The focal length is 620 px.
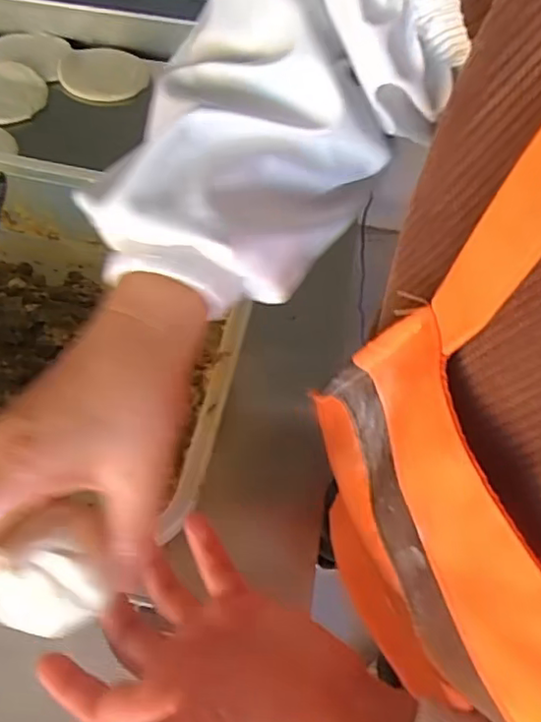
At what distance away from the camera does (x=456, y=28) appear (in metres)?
0.246

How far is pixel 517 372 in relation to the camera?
208mm

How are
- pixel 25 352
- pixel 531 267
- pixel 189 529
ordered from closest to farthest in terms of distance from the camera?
pixel 531 267
pixel 189 529
pixel 25 352

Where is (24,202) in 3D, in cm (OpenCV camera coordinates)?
(-21.4, -13.8, 51.9)

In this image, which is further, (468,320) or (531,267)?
(468,320)

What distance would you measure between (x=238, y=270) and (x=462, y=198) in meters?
0.087

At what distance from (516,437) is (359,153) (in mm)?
141

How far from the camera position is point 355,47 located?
24.2 centimetres

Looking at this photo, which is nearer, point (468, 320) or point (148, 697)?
point (468, 320)

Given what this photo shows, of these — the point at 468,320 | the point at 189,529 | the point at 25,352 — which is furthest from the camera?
the point at 25,352

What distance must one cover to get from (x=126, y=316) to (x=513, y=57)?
0.518ft

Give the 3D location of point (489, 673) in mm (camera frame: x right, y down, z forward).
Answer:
(71, 102, 213)

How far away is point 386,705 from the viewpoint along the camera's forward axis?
0.257 m

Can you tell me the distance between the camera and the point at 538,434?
20.7 cm

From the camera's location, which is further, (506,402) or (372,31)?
(372,31)

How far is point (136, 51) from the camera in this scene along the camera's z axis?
2.519 ft

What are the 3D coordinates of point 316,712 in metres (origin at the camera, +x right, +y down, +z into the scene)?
(0.017, 0.132, 0.239)

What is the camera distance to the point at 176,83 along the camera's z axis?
0.838ft

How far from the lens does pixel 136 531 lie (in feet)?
0.803

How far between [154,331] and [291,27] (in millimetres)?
132

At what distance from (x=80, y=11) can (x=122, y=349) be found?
0.684 meters

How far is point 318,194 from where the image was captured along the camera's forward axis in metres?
0.280

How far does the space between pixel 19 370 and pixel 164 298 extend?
29.3 cm
